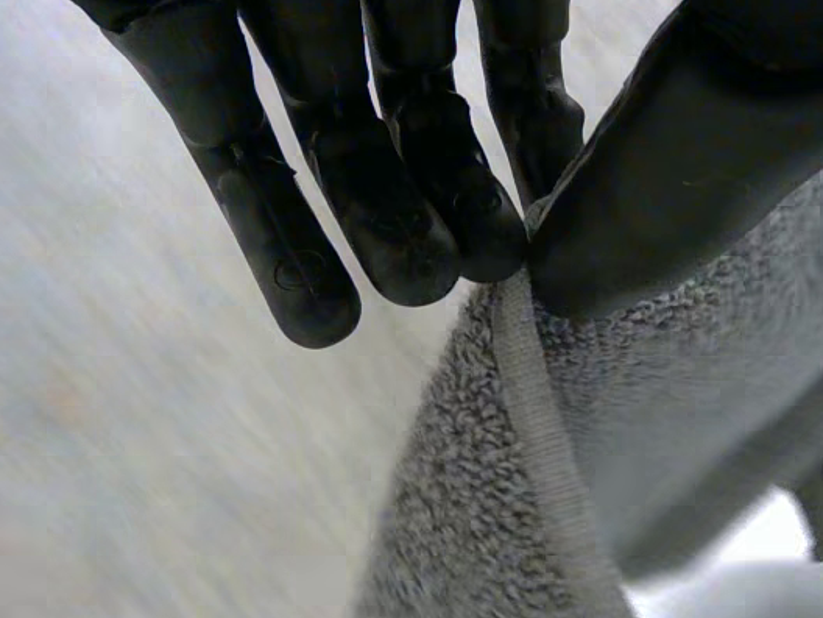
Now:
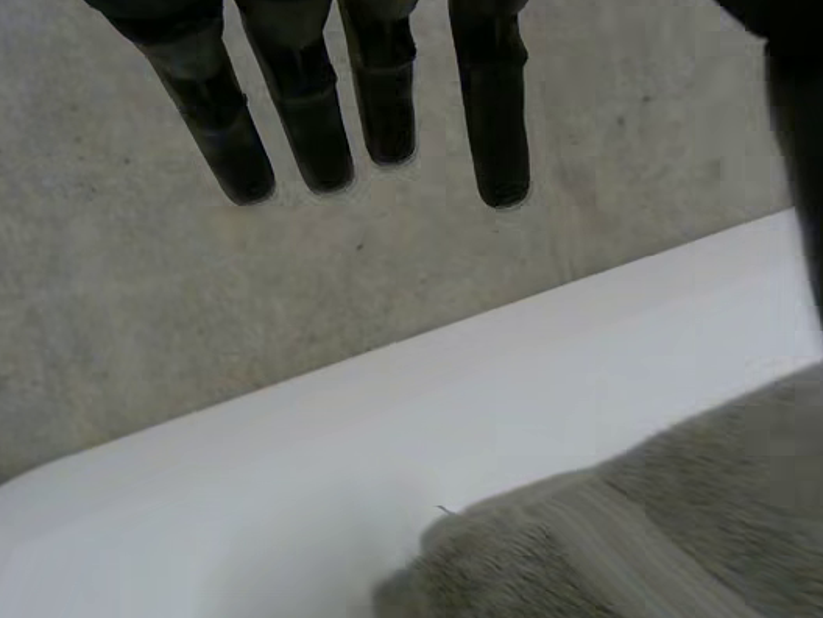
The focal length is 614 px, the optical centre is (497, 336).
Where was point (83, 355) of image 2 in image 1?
out of view
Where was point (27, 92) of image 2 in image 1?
out of view
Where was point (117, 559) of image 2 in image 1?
out of view
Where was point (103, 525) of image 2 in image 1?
out of view
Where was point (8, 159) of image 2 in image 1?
out of view
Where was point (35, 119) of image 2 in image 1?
out of view
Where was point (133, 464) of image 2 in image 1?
out of view
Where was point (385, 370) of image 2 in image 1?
out of view
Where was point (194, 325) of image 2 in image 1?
out of view
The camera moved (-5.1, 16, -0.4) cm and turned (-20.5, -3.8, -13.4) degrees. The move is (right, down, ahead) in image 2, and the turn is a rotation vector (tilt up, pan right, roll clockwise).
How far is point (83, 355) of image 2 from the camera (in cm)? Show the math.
Same point in image 1: out of view, so can't triangulate
Depth by eye ≈ 51.1 cm
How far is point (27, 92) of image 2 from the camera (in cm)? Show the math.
Same point in image 1: out of view, so can't triangulate
Depth by eye ≈ 46.1 cm
